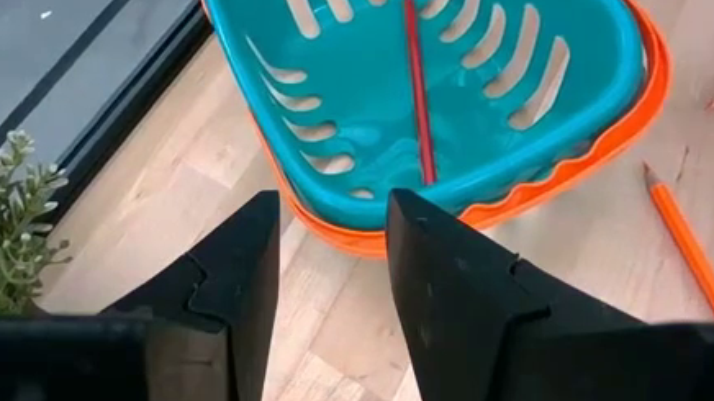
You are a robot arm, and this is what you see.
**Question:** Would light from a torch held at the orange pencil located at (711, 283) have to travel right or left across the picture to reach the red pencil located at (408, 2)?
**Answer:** left

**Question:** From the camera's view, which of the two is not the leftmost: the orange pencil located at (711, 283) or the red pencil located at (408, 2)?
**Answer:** the orange pencil

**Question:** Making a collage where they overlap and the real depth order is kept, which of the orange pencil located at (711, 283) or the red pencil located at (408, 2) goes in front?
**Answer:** the orange pencil

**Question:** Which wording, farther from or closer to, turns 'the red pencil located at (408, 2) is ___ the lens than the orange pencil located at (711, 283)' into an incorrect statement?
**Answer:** closer to

